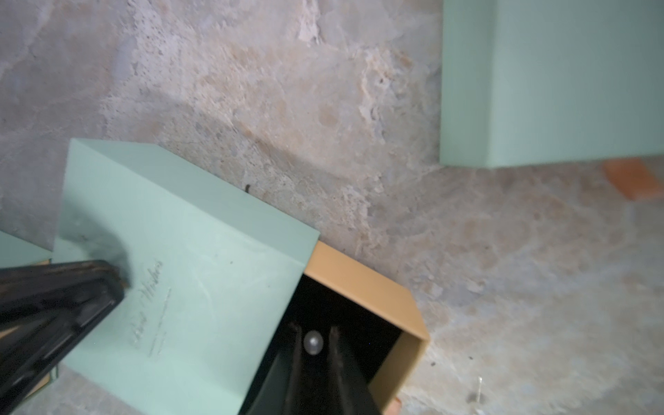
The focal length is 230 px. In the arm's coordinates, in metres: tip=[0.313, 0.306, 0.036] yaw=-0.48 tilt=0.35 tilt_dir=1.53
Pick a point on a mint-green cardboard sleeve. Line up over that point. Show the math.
Mint-green cardboard sleeve: pixel (211, 255)
Spot straight below the gripper: (326, 309)
Error right in the image ~ -0.037 m
Error up in the image ~ 0.036 m
Image right, in the arm's axes = (cos(yaw), sin(yaw)) = (cos(-0.48), sin(-0.48)) = (0.887, -0.462)
Image up, in the arm's axes = (-sin(yaw), cos(yaw)) = (0.462, 0.887)
Move = error right * image right + error up * image up = -0.037 * (0.887, -0.462) + 0.036 * (0.462, 0.887) = (-0.016, 0.049) m
Target = tip + move = (0.313, 0.306) + (-0.016, 0.049) = (0.297, 0.355) m
Length of the move = sqrt((-0.016)**2 + 0.049**2) = 0.052 m
Lined up already (within 0.02 m)? 0.052 >= 0.02, so no
